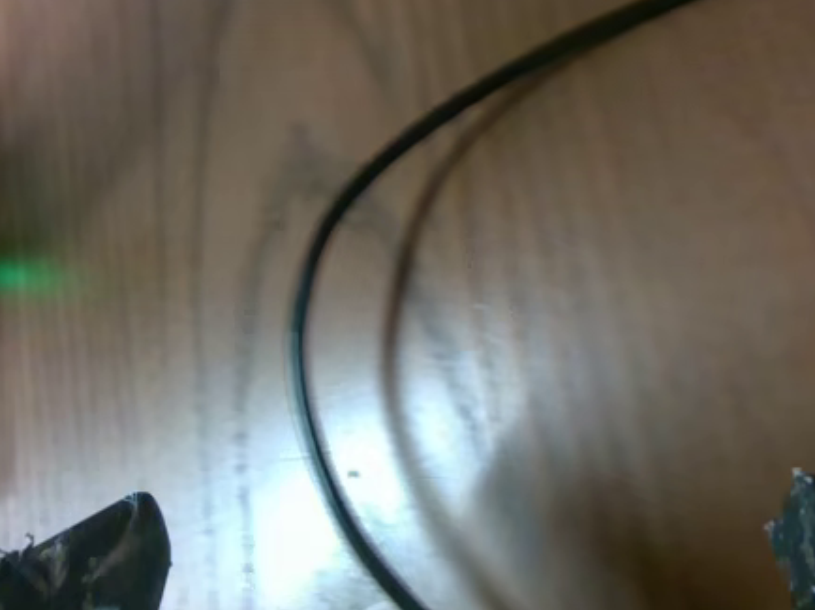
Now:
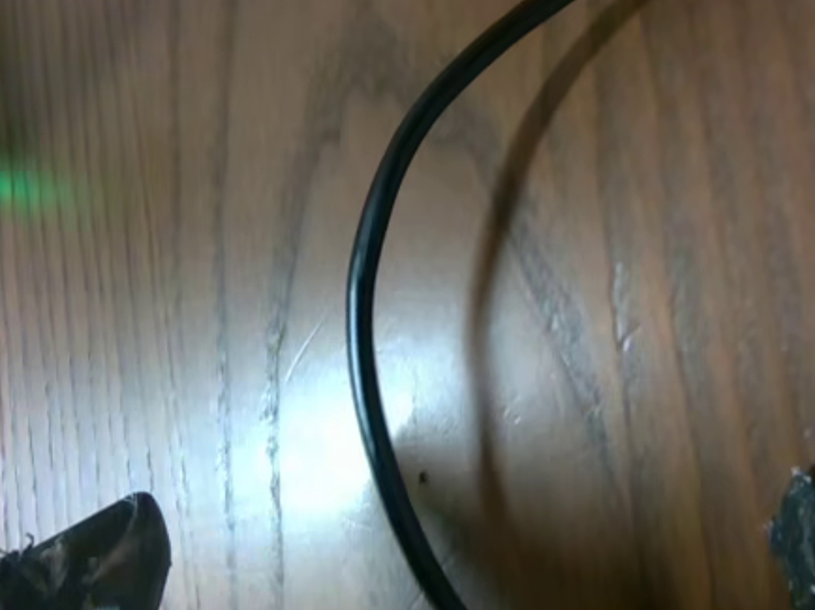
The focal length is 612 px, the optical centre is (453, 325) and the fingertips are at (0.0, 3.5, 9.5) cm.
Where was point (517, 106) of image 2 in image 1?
[406, 199]
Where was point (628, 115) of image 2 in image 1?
[483, 203]
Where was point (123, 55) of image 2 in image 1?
[118, 171]
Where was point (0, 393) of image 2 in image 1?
[14, 444]
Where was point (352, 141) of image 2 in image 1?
[292, 228]
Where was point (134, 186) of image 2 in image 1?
[128, 270]
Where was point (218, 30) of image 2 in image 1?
[193, 154]
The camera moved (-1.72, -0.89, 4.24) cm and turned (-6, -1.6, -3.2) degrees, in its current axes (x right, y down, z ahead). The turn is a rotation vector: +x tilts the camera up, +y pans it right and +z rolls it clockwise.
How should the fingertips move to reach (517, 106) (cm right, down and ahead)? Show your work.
Match in image 1: (406, 199)
Lens distortion: small
With the camera's turn undone = (406, 199) rotated by (6, 1.6, 3.2) degrees = (431, 129)
Shift in x = 431 − 517 = -86 px
Pixels from centre = 431 − 453 = -22 px
Depth = (focal length × move right − pixels from centre × move ahead) / shift = (612 × (-1.72) − (-22) × 4.24) / (-86) = (-1052.64 − (-93.28)) / (-86) = -959.36 / (-86) = 11.2 cm
Right of the camera = (x − centre x) × depth / focal length = (517 − 453) × 11.2 / 612 = 1.2 cm
Down from the camera = (y − centre y) × depth / focal length = (106 − 325) × 11.2 / 612 = -4.0 cm
From the fingertips = (right, down, depth) − fingertips = (1.2, -4.0, 11.2) − (0.0, 3.5, 9.5) = (1.2, -7.5, 1.7) cm
Between the fingers? no
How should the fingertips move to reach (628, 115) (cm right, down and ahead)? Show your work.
Match in image 1: (483, 203)
Lens distortion: small
With the camera's turn undone = (483, 203) rotated by (6, 1.6, 3.2) degrees = (510, 137)
Shift in x = 510 − 628 = -118 px
Pixels from centre = 510 − 453 = 57 px
Depth = (focal length × move right − pixels from centre × move ahead) / shift = (612 × (-1.72) − 57 × 4.24) / (-118) = (-1052.64 − 241.68) / (-118) = -1294.32 / (-118) = 11.0 cm
Right of the camera = (x − centre x) × depth / focal length = (628 − 453) × 11.0 / 612 = 3.1 cm
Down from the camera = (y − centre y) × depth / focal length = (115 − 325) × 11.0 / 612 = -3.8 cm
From the fingertips = (right, down, depth) − fingertips = (3.1, -3.8, 11.0) − (0.0, 3.5, 9.5) = (3.1, -7.3, 1.5) cm
Between the fingers? no
